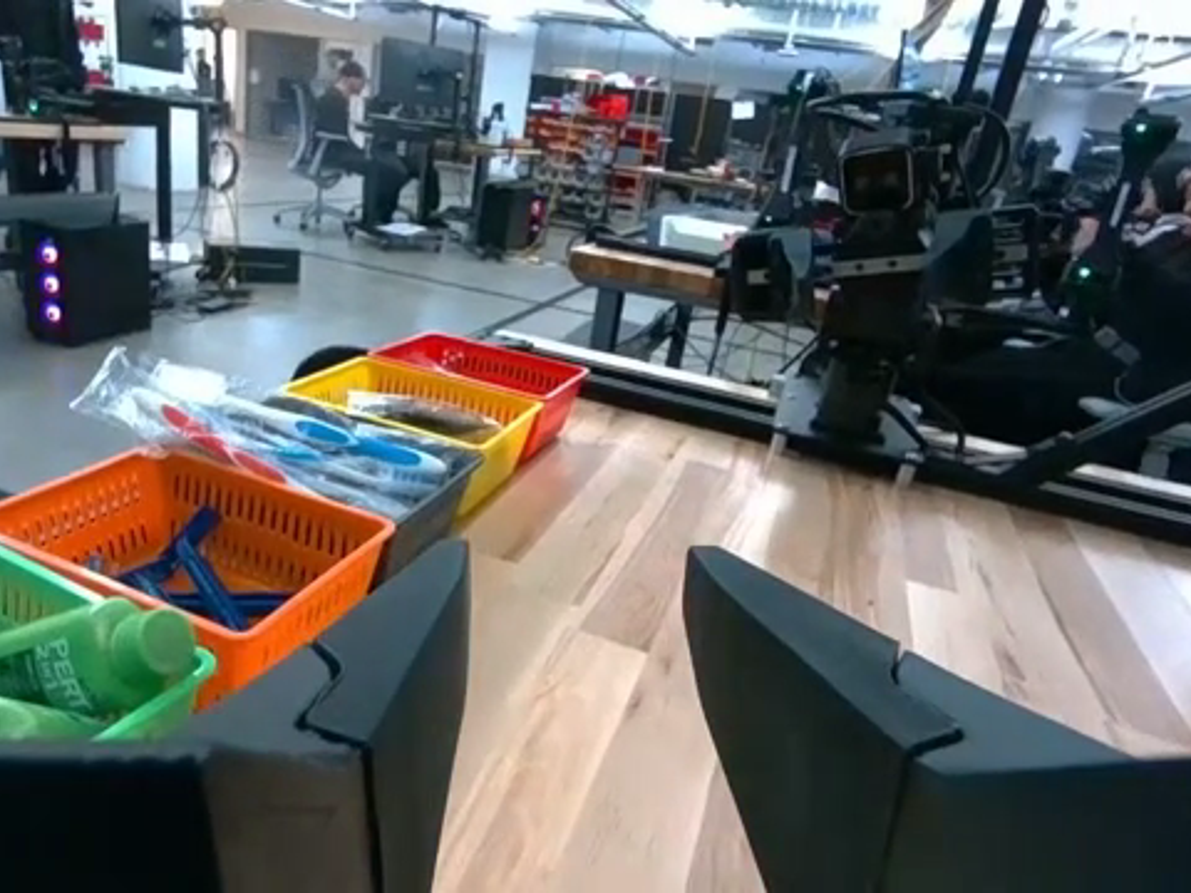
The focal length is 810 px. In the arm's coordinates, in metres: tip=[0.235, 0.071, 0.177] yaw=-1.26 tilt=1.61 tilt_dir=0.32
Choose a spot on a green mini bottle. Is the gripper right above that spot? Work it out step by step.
Green mini bottle: pixel (100, 656)
Where the gripper would land: below the picture
Gap right in the picture: about -0.130 m
Gap up in the picture: about 0.128 m
Picture right, in the arm's axes = (cos(yaw), sin(yaw)) = (cos(-1.26), sin(-1.26)) = (0.306, -0.952)
Picture up, in the arm's axes = (-sin(yaw), cos(yaw)) = (0.952, 0.306)
Move = gap right * picture right + gap up * picture up = -0.130 * (0.306, -0.952) + 0.128 * (0.952, 0.306) = (0.082, 0.163) m
Goal = tip + move = (0.235, 0.071) + (0.082, 0.163) = (0.317, 0.234) m
Distance to move = sqrt(0.082^2 + 0.163^2) = 0.182 m
Lined up (within 0.02 m)? 0.182 >= 0.02, so no
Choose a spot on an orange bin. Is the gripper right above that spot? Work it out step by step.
Orange bin: pixel (298, 544)
Where the gripper would land: below the picture
Gap right in the picture: about -0.101 m
Gap up in the picture: about 0.272 m
Picture right, in the arm's axes = (cos(yaw), sin(yaw)) = (cos(-1.26), sin(-1.26)) = (0.306, -0.952)
Picture up, in the arm's axes = (-sin(yaw), cos(yaw)) = (0.952, 0.306)
Move = gap right * picture right + gap up * picture up = -0.101 * (0.306, -0.952) + 0.272 * (0.952, 0.306) = (0.228, 0.179) m
Goal = tip + move = (0.235, 0.071) + (0.228, 0.179) = (0.463, 0.250) m
Distance to move = sqrt(0.228^2 + 0.179^2) = 0.290 m
Lined up (within 0.02 m)? 0.290 >= 0.02, so no
